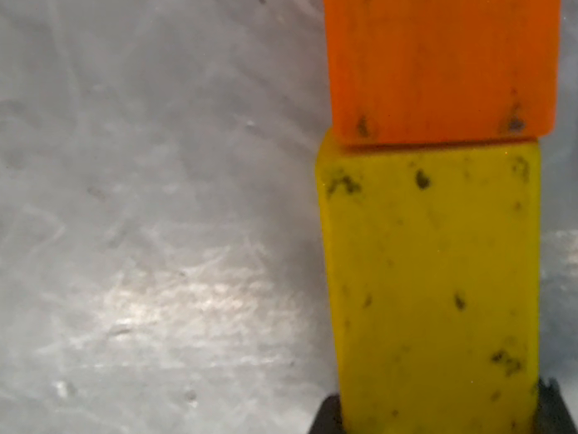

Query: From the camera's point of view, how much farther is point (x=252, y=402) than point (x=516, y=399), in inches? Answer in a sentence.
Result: Measured from the camera, point (x=252, y=402) sits behind point (x=516, y=399) by 1.1 inches.
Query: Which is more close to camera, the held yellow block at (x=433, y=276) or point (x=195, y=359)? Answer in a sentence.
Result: From the camera's viewpoint, the closer of the held yellow block at (x=433, y=276) and point (x=195, y=359) is the held yellow block at (x=433, y=276).
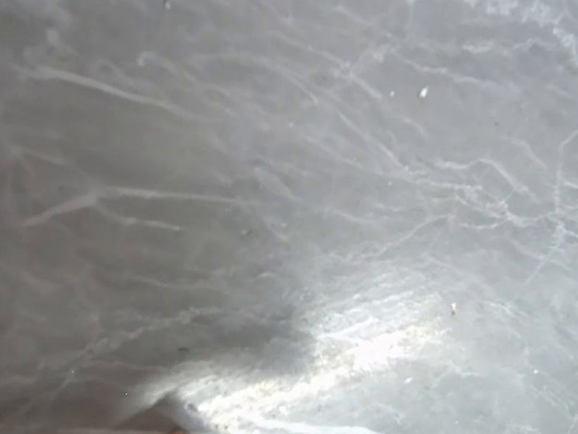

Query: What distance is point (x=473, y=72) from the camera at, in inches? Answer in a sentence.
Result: Measured from the camera, point (x=473, y=72) is 4.6 inches away.
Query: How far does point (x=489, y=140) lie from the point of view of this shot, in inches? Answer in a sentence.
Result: The distance between the camera and point (x=489, y=140) comes out to 4.8 inches.
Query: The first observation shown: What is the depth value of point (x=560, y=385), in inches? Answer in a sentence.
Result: The depth of point (x=560, y=385) is 3.9 inches.
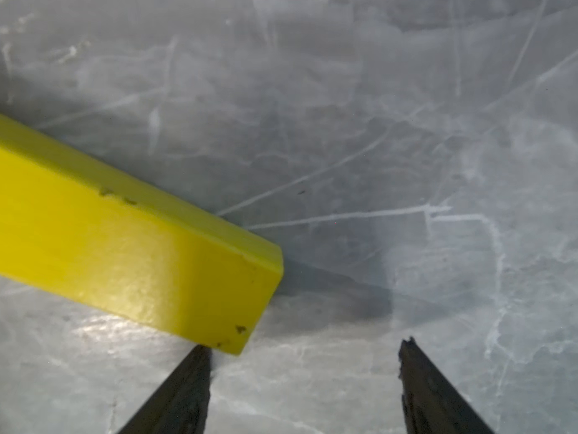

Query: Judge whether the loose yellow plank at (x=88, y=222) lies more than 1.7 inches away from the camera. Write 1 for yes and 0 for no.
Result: 1
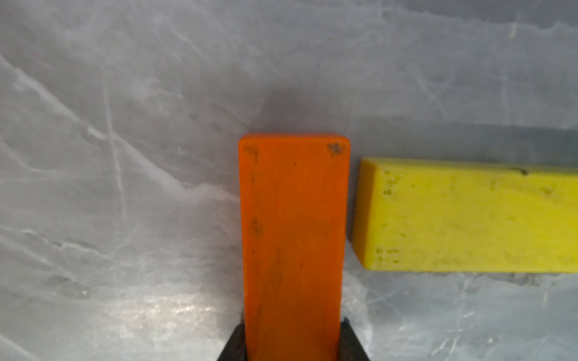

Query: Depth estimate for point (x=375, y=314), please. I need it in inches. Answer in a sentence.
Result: The estimated depth of point (x=375, y=314) from the camera is 3.9 inches.
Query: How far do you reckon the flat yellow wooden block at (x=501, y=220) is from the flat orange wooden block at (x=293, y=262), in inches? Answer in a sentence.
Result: The segment joining the flat yellow wooden block at (x=501, y=220) and the flat orange wooden block at (x=293, y=262) has a length of 2.4 inches.
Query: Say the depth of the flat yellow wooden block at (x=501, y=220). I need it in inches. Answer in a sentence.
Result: The distance between the camera and the flat yellow wooden block at (x=501, y=220) comes out to 3.0 inches.
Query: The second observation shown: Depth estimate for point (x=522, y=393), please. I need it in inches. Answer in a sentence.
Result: In camera coordinates, point (x=522, y=393) has a depth of 5.6 inches.
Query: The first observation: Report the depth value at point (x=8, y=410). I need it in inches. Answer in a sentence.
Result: Seen from the camera, point (x=8, y=410) lies at a depth of 4.7 inches.
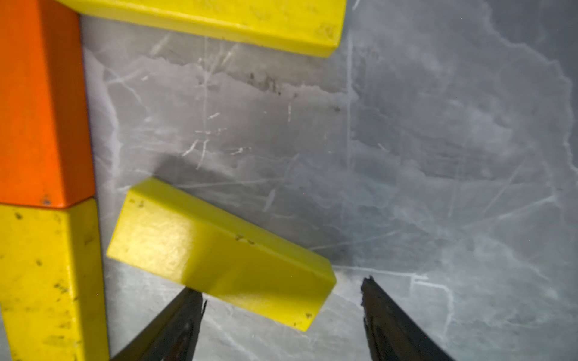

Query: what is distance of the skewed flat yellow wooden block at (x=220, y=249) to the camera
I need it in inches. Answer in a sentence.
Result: From where the picture was taken, the skewed flat yellow wooden block at (x=220, y=249) is about 3.1 inches away.
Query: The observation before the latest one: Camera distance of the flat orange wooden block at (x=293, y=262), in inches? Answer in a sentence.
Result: Measured from the camera, the flat orange wooden block at (x=293, y=262) is 3.0 inches away.
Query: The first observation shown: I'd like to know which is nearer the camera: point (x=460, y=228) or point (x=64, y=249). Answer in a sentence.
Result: Comparing point (x=460, y=228) with point (x=64, y=249), the nearer to the camera is point (x=460, y=228).
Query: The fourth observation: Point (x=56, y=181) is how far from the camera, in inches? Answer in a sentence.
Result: Along the camera's viewing axis, point (x=56, y=181) is 3.2 inches out.
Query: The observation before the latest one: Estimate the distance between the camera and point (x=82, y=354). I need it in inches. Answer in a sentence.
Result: Relative to the camera, point (x=82, y=354) sits at a depth of 3.7 inches.
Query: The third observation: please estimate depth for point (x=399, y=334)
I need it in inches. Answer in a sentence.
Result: The range from the camera to point (x=399, y=334) is 4.3 inches.
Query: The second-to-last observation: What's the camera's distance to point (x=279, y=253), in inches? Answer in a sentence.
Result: Seen from the camera, point (x=279, y=253) lies at a depth of 3.0 inches.
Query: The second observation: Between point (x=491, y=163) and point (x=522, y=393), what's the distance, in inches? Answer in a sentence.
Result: In the real scene, point (x=491, y=163) and point (x=522, y=393) are separated by 2.7 inches, point to point.
